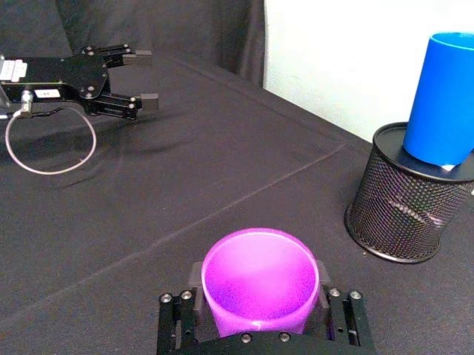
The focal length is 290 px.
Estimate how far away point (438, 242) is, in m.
0.26
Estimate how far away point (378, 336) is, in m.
0.21
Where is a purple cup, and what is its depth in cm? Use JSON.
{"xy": [261, 276], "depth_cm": 16.9}
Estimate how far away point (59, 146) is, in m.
0.40
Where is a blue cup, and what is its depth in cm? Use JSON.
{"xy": [440, 131], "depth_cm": 19.9}
